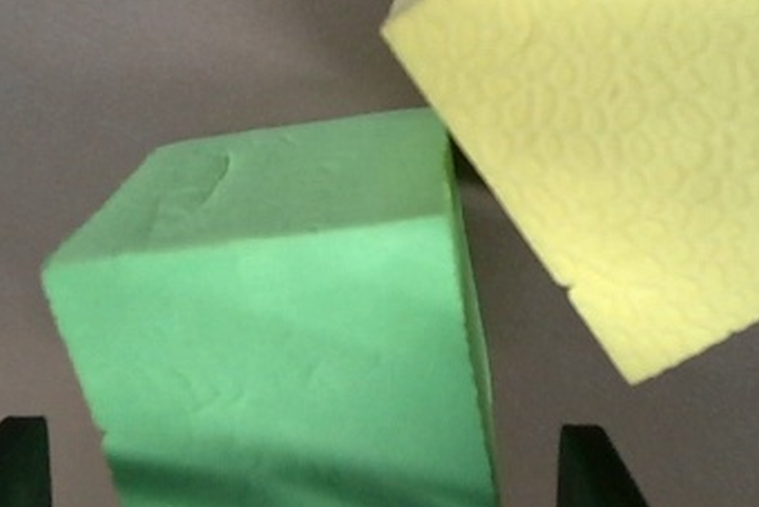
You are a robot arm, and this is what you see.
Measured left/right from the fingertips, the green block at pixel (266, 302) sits 0.1 inches to the left.
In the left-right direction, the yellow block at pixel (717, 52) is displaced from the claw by 2.1 inches to the right.
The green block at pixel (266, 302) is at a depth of 4.8 inches.
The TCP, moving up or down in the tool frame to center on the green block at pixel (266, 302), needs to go 1.7 inches up.
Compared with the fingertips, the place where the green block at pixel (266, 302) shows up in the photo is higher.
